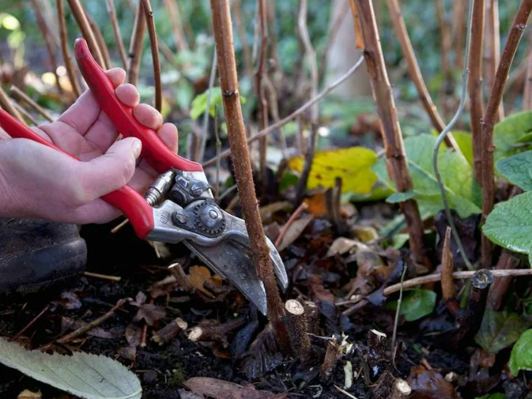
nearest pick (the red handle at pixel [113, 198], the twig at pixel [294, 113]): The red handle.
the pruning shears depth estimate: 56.9 cm.
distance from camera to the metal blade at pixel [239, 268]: 56.4 cm.
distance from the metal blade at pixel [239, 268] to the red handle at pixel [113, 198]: 9.0 cm.
